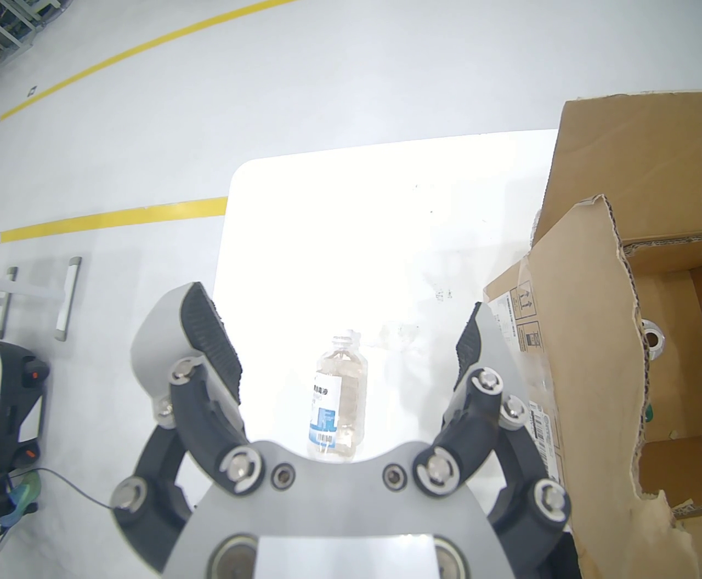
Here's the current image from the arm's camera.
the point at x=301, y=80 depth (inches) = 52.9
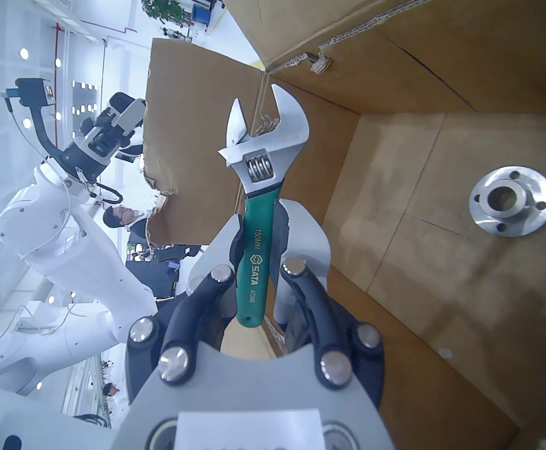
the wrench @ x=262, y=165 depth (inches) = 4.6
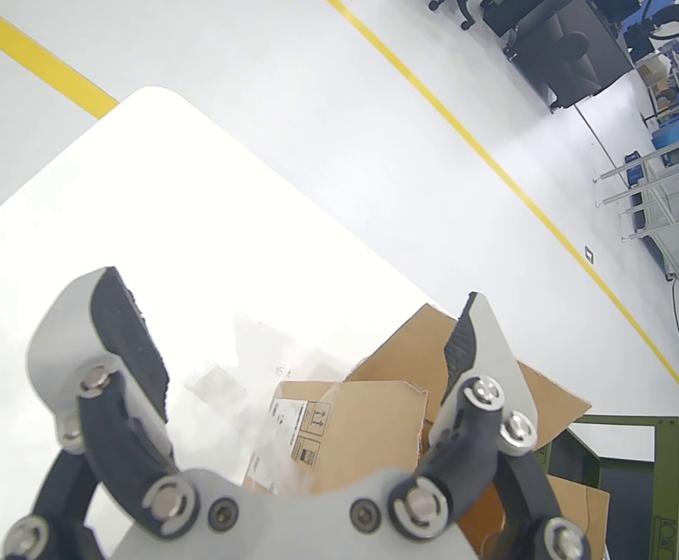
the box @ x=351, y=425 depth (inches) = 11.2
